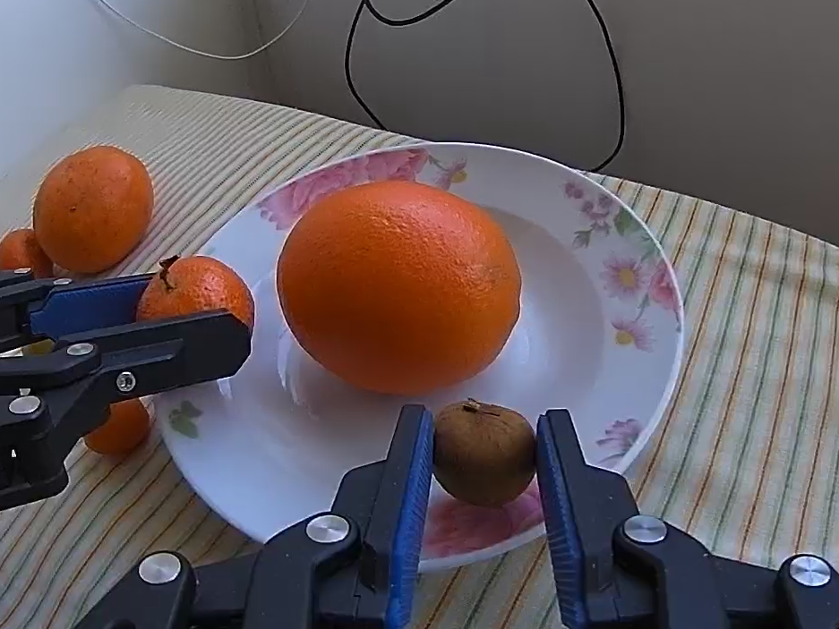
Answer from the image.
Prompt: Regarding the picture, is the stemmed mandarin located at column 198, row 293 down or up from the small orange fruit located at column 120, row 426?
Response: up

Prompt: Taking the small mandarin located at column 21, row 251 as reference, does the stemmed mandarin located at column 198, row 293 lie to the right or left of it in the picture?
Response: right

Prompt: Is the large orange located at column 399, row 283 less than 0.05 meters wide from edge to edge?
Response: No.

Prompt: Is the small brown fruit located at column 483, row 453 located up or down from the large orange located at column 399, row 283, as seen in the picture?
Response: down

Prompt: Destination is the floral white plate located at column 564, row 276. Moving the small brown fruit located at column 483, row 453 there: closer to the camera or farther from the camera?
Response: farther

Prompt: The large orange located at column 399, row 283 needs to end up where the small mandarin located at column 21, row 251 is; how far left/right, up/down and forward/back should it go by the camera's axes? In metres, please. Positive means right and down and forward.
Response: [-0.226, -0.018, 0.079]

